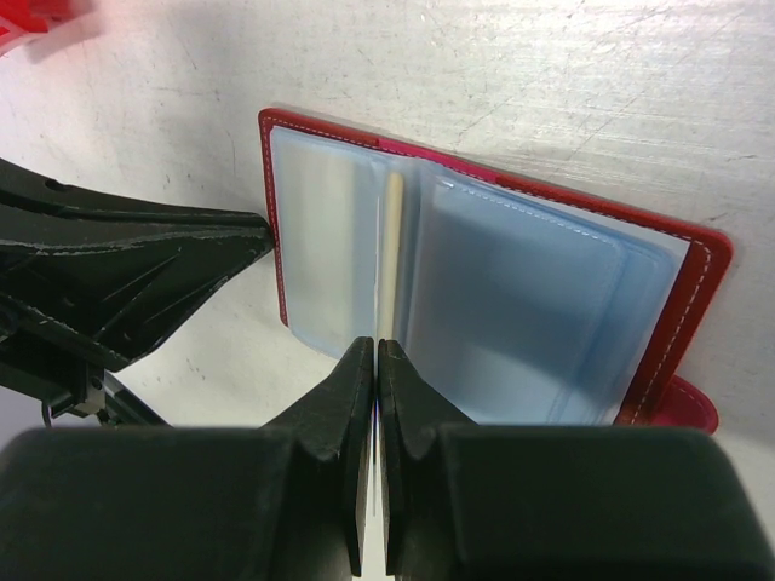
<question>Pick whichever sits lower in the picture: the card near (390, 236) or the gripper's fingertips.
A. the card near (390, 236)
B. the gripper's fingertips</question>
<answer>B</answer>
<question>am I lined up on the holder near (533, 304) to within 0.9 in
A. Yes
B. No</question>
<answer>B</answer>
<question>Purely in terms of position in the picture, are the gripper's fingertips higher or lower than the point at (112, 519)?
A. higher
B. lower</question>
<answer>A</answer>
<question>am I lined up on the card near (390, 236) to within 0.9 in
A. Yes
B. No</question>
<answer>A</answer>
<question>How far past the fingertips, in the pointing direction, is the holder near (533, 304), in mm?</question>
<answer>10 mm</answer>
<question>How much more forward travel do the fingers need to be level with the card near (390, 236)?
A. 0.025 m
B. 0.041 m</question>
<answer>B</answer>
